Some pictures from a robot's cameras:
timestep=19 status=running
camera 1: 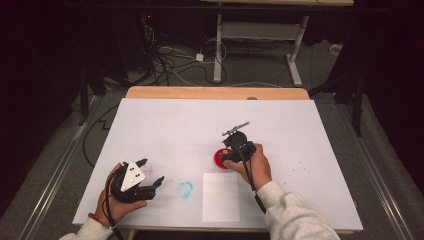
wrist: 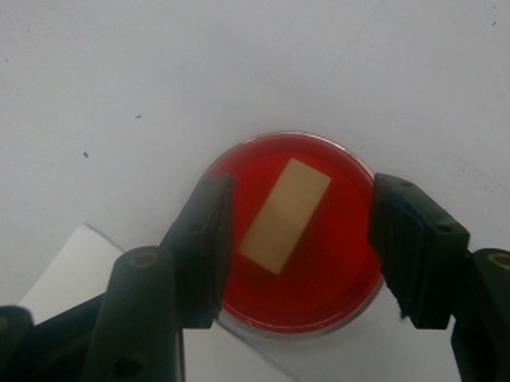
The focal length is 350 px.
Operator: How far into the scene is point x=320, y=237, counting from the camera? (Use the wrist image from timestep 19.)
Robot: 13.1 centimeters
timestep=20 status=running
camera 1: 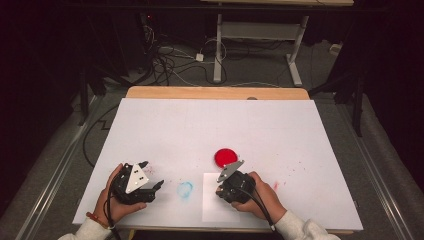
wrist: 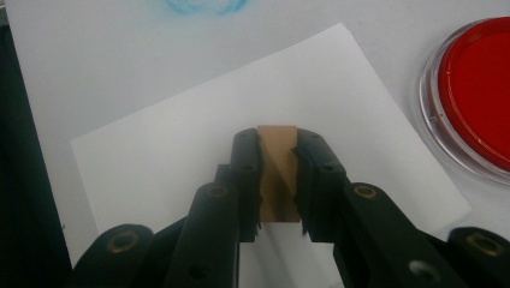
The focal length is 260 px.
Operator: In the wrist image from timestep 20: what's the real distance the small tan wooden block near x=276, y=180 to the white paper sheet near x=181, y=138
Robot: 5.3 centimeters
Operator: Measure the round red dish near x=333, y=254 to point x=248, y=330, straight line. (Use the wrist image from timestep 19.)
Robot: 4.5 centimeters
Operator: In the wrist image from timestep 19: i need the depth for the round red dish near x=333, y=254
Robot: 12.9 centimeters
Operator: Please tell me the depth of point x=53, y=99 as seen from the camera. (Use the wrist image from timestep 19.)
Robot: 16.8 centimeters
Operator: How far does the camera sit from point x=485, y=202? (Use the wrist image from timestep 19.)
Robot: 14.3 centimeters
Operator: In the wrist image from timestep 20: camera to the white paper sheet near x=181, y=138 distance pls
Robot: 12.2 centimeters
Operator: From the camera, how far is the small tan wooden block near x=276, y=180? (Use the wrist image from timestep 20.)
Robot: 9.4 centimeters
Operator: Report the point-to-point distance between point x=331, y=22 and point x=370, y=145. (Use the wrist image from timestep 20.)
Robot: 6.9 centimeters
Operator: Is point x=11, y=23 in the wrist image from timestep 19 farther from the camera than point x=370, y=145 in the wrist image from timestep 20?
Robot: yep
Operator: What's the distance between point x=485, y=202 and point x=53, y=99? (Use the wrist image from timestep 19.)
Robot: 20.2 centimeters
